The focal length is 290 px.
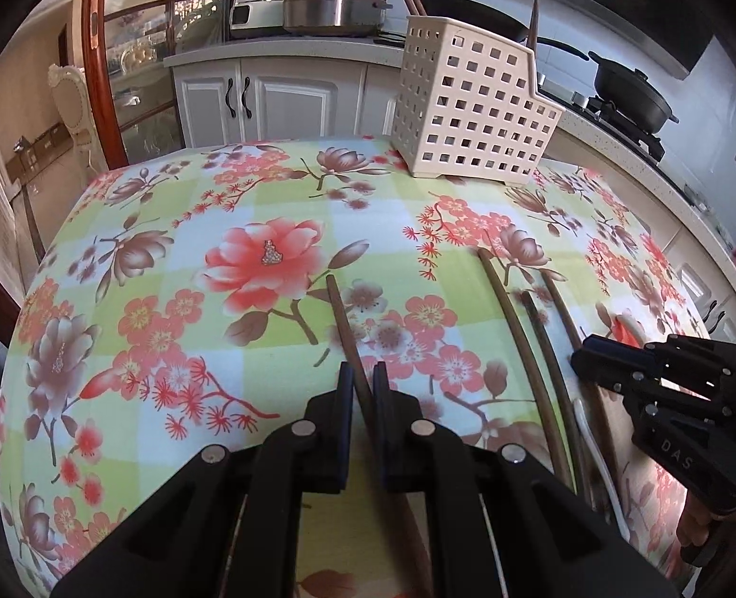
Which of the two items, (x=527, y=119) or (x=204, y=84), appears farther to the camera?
(x=204, y=84)

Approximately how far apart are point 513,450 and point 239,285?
0.150 metres

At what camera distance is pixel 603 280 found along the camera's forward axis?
0.204m

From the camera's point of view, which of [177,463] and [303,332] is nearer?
[177,463]

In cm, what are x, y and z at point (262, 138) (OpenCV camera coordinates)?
(-29.8, -45.9, 70.8)

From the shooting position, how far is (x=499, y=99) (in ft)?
0.601

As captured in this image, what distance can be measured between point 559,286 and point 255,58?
79.3 centimetres

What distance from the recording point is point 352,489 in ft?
0.331

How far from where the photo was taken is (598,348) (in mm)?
130

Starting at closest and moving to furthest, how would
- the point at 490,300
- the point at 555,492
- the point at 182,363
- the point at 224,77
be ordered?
the point at 555,492 < the point at 182,363 < the point at 490,300 < the point at 224,77

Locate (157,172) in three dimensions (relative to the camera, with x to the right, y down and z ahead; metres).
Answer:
(-0.211, -0.128, 0.219)

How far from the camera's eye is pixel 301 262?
0.552ft

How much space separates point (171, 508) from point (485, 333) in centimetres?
16.0

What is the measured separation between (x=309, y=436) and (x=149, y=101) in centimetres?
133.5

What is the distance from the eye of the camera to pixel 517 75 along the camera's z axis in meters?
0.162

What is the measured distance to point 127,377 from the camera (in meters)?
0.109

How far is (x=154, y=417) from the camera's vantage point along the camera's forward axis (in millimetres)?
102
